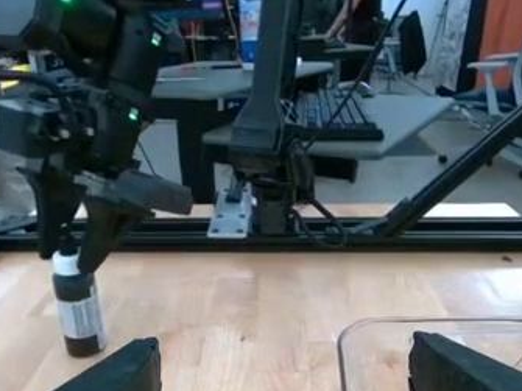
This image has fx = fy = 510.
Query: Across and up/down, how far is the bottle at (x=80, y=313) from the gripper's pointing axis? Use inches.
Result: Move the gripper 5.7 inches to the left and 5.4 inches down.
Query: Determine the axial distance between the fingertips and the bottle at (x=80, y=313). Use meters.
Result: Around 0.295 meters to go.
